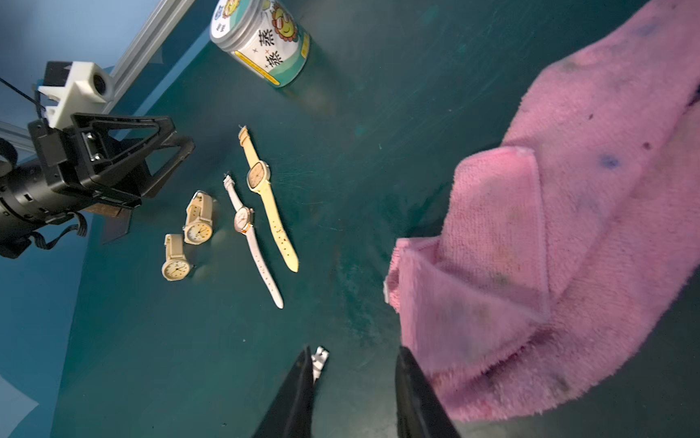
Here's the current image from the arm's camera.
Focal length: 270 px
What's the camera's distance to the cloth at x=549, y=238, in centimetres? 15.0 centimetres
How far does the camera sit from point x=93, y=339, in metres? 0.552 metres
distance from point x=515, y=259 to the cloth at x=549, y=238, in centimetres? 2.0 centimetres
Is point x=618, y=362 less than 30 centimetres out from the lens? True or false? true
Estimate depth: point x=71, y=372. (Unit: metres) 0.581 metres
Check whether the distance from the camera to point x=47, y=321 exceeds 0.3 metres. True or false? true
